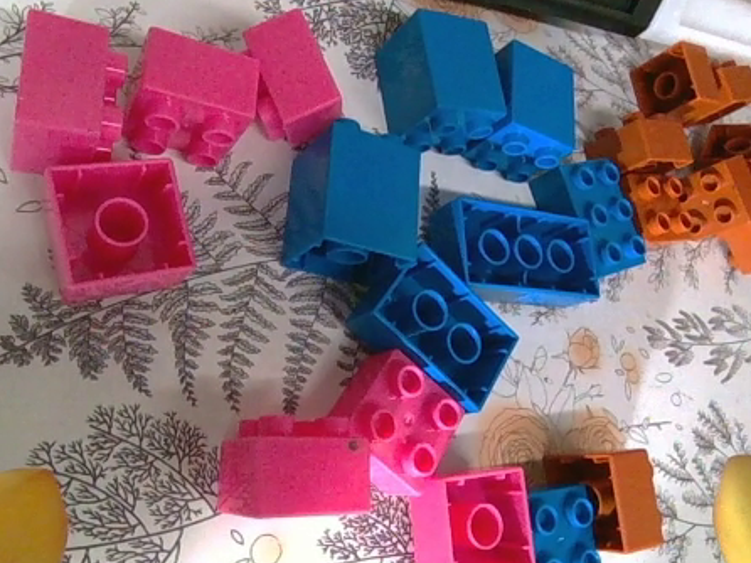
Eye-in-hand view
Query: Suppose a half-photo thumbnail must include the magenta brick at (69, 118). Which half, left or right, should it show?
Result: left
Query: The pink square plastic brick at (118, 225) would fall on which page of a book spread, left or right, if the image is printed as-is?
Result: left
Query: With image rows numbered from the top starting at zero, is the row number of the magenta brick at (69, 118) smaller than that of the pink square plastic brick at (118, 225)?
Result: yes
Query: If you crop this photo a little at a time from the bottom edge, which of the pink square plastic brick at (118, 225) or the magenta brick at (69, 118) gets cut off first?
Result: the pink square plastic brick
